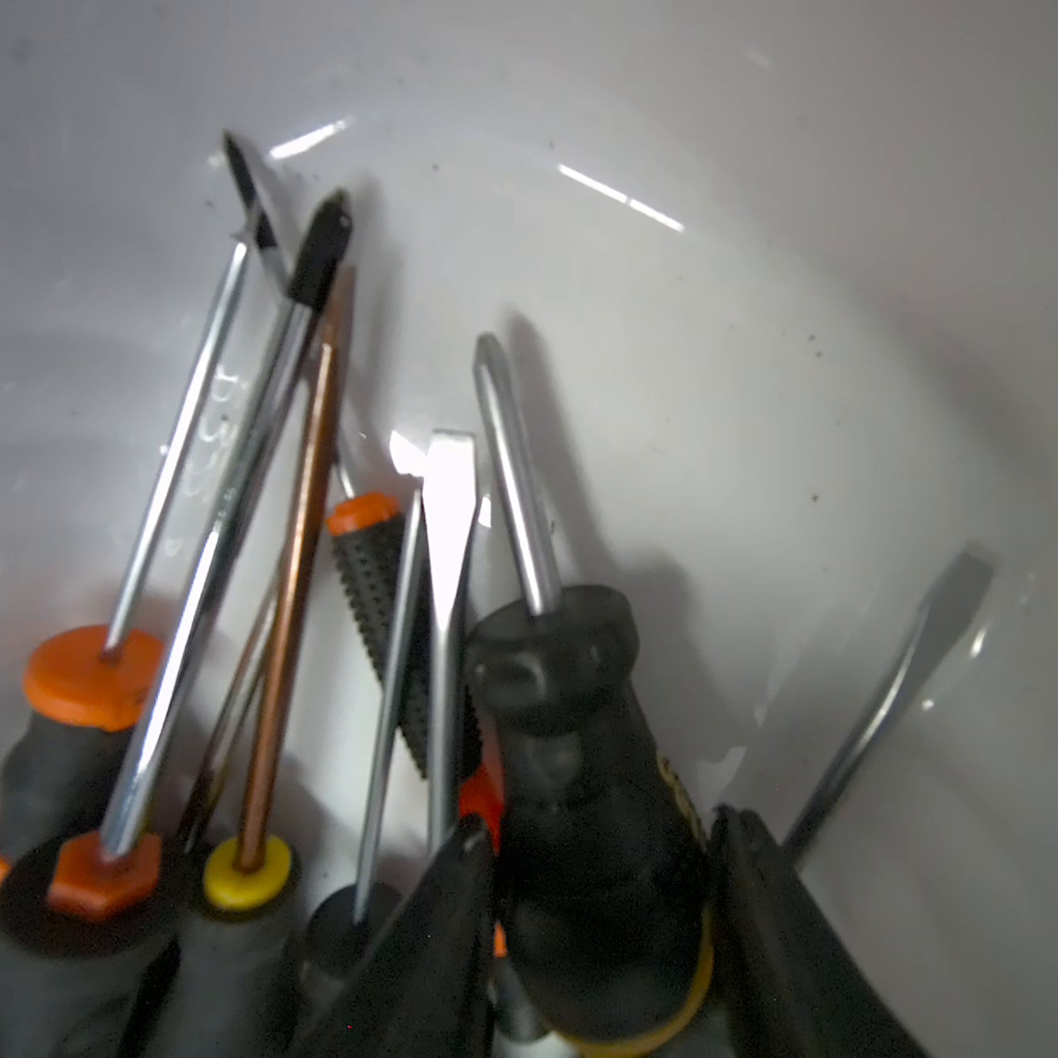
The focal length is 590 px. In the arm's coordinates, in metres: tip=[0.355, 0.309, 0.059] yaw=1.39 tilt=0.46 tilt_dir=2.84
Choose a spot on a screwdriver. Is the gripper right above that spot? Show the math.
Screwdriver: pixel (90, 670)
Going straight down, the gripper lands at: (604, 855)
Offset right in the picture ≈ -0.078 m
Offset up in the picture ≈ 0.028 m
Picture right, in the arm's axes = (cos(yaw), sin(yaw)) = (cos(1.39), sin(1.39)) = (0.180, 0.984)
Picture up, in the arm's axes = (-sin(yaw), cos(yaw)) = (-0.984, 0.180)
Move = offset right · picture right + offset up · picture up = -0.078 · (0.180, 0.984) + 0.028 · (-0.984, 0.180) = (-0.042, -0.072) m
New position = tip + move = (0.355, 0.309) + (-0.042, -0.072) = (0.313, 0.237) m
Length of the move = √((-0.042)² + (-0.072)²) = 0.083 m
Lined up (within 0.02 m)? 0.083 ≥ 0.02, so no
